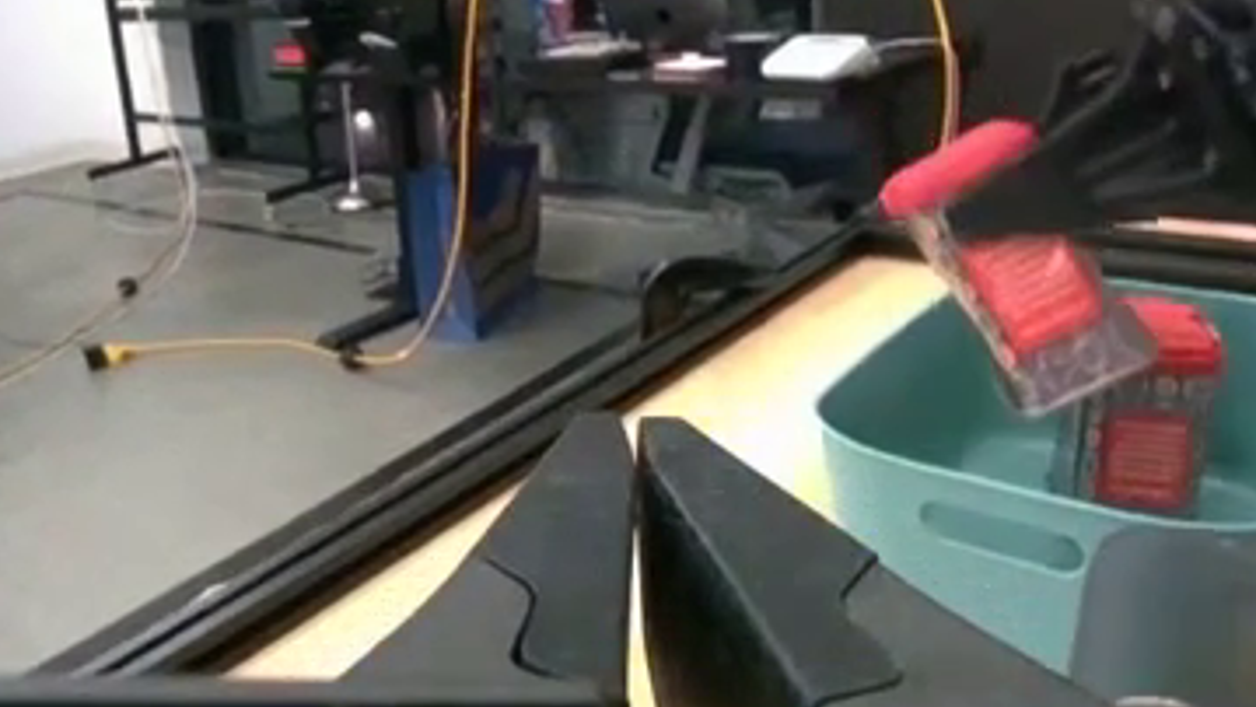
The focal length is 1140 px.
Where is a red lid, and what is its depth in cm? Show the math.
Location: (995, 141)
Opposite edges: (883, 208), (1026, 127)
Size in the image = √((1026 - 883)² + (208 - 127)²) = 164 px
Real size ≈ 4.9 cm
Depth = focal length · real size / size in the image = 1140 · 4.9 / 164 = 34.1 cm
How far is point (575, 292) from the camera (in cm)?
353.8
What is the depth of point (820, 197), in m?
2.97
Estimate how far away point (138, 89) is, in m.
5.42
